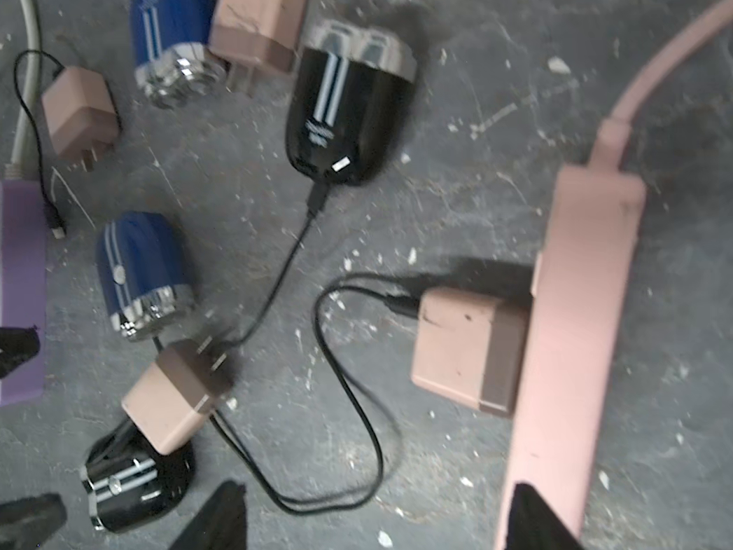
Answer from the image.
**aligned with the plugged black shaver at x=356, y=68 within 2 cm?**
No

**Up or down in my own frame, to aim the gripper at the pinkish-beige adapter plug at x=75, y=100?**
You'd move up.

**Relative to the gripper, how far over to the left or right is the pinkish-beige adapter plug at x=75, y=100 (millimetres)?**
202 mm to the left, approximately.

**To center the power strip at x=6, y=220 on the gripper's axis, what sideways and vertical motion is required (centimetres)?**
Move 27.4 cm to the left and 5.6 cm down.

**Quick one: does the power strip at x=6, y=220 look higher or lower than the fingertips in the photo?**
In the photo, the power strip at x=6, y=220 appears higher than the fingertips.

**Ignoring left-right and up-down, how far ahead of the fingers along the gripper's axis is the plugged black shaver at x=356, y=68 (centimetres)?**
Close to 15.5 cm.

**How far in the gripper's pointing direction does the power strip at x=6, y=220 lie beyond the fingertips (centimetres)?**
24.5 cm or so.

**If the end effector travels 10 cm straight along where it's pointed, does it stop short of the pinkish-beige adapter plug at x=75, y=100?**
Yes

